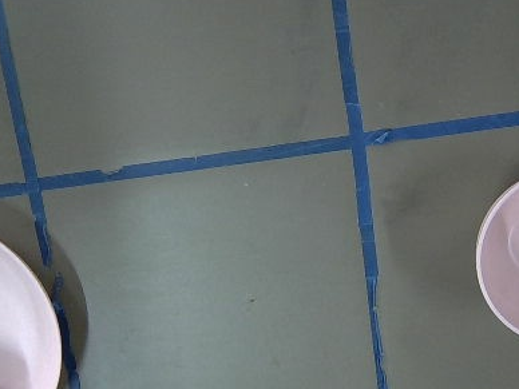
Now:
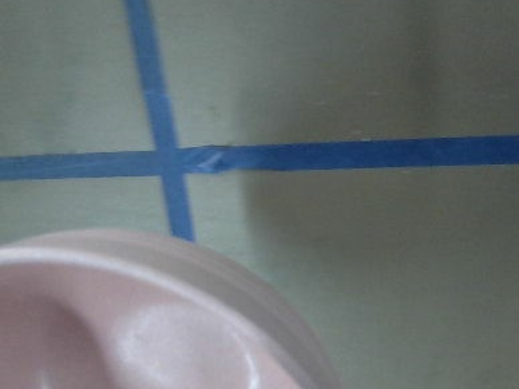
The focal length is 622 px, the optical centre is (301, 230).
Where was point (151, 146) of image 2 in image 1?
[347, 133]
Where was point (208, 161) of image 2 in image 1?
[380, 137]
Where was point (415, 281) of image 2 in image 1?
[492, 191]
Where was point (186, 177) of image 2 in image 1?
[367, 148]
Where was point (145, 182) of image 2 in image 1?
[341, 154]
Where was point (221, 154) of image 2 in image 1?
[387, 133]
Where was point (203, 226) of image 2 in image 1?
[374, 178]
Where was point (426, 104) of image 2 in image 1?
[491, 98]
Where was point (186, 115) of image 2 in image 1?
[368, 114]
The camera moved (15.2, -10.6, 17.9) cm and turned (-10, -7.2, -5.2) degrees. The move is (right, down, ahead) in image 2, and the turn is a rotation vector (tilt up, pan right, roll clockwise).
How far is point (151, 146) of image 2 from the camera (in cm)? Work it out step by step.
Match in image 1: (347, 133)
Lens distortion: small
Corrected for the turn = (347, 133) rotated by (10, 7.2, 5.2) degrees = (445, 23)
Shift in x = 445 - 151 = 294 px
Pixels from centre = 445 - 301 = 144 px
Depth = (focal length · move right - pixels from centre · move ahead) / shift = (622 · 15.2 - 144 · 17.9) / 294 = (9454.4 - 2577.6) / 294 = 6876.8 / 294 = 23.4 cm
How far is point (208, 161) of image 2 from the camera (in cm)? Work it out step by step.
Match in image 1: (380, 137)
Lens distortion: small
Corrected for the turn = (380, 137) rotated by (10, 7.2, 5.2) degrees = (480, 30)
Shift in x = 480 - 208 = 272 px
Pixels from centre = 480 - 301 = 179 px
Depth = (focal length · move right - pixels from centre · move ahead) / shift = (622 · 15.2 - 179 · 17.9) / 272 = (9454.4 - 3204.1) / 272 = 6250.3 / 272 = 23.0 cm
